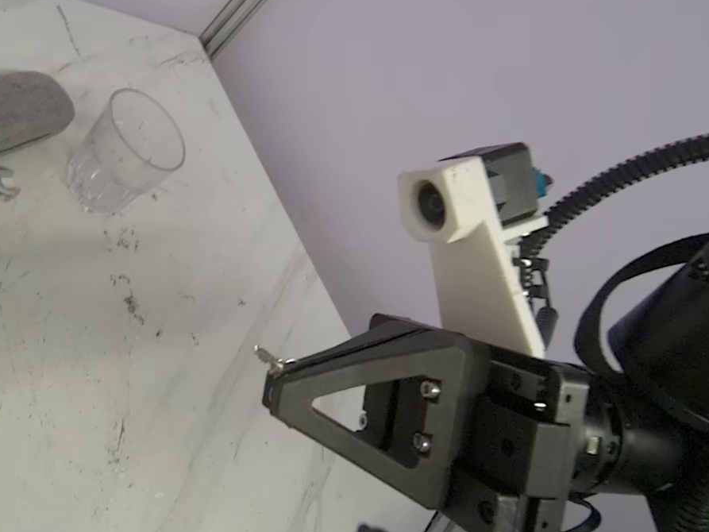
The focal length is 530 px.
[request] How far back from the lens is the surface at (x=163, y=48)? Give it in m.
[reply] 0.696 m
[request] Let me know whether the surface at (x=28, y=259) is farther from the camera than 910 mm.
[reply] nope
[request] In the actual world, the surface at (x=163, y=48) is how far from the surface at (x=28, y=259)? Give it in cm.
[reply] 42.4 cm
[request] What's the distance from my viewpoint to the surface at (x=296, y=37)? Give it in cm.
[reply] 80.6 cm
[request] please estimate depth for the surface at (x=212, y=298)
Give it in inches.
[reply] 21.6 in
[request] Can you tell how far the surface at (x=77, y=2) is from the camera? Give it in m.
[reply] 0.582 m
